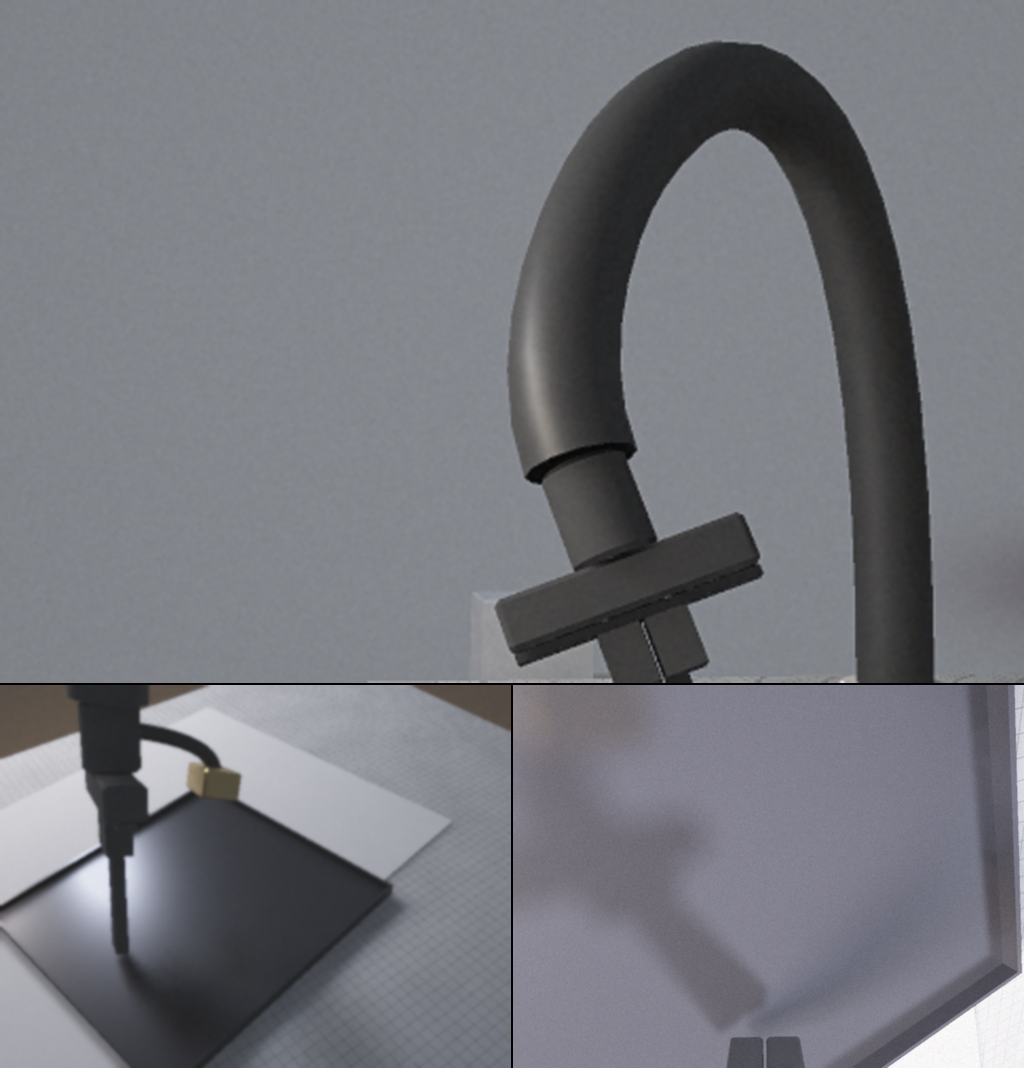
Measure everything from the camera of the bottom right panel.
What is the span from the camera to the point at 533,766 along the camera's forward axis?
0.302ft

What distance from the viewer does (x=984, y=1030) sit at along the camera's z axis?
0.23 metres

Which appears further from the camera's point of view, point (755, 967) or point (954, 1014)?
point (954, 1014)

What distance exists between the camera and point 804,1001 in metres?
0.15

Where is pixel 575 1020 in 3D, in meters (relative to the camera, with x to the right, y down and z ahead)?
(-0.061, 0.045, 0.119)

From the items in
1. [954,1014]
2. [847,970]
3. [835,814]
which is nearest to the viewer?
[835,814]

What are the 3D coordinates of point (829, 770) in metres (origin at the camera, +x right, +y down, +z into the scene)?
(0.020, -0.034, 0.123)

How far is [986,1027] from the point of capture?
228 mm

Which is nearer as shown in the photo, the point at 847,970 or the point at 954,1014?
the point at 847,970

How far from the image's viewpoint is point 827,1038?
0.17 metres

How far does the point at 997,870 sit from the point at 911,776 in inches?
2.84

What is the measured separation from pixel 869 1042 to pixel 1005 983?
77 mm

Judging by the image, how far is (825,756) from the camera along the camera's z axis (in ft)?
0.40

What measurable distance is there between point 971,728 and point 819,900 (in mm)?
84

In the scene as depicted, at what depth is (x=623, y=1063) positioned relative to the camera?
13.2cm

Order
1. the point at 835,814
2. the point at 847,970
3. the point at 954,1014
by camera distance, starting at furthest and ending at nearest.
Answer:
the point at 954,1014 > the point at 847,970 > the point at 835,814

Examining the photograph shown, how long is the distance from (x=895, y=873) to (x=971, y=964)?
0.08 metres

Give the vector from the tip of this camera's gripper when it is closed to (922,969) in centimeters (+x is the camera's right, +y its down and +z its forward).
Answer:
(7.3, -2.0, 3.7)

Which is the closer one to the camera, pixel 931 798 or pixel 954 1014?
pixel 931 798

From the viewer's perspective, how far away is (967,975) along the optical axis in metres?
0.19

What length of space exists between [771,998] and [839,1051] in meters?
0.05

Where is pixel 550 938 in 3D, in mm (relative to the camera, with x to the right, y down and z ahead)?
(-62, 18, 108)

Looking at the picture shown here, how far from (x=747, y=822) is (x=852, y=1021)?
107mm

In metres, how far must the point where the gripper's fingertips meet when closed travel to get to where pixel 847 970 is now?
0.05

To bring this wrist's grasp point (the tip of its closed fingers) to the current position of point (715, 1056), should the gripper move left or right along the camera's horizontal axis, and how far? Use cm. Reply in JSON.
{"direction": "left", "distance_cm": 1.9}

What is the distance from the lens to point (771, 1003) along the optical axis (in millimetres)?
148
